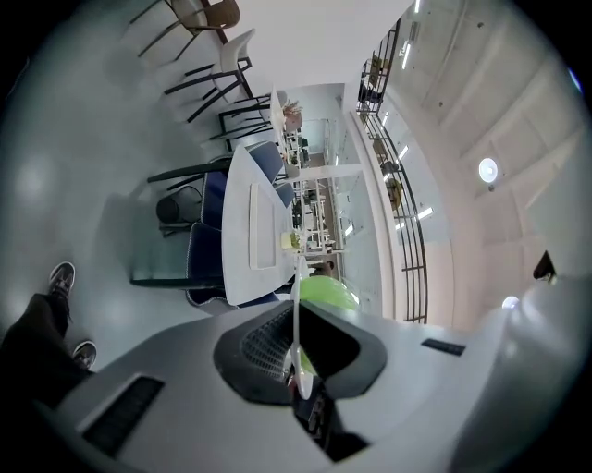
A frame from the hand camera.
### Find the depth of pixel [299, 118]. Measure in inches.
Maybe 50.3 in.

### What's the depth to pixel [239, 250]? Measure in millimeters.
Somewhere near 475 mm.

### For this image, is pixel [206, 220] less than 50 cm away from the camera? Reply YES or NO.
NO

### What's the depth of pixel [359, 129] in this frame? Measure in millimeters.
Its depth is about 3441 mm.

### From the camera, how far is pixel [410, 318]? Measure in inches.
About 101.6 in.

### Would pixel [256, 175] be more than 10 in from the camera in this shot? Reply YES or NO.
YES

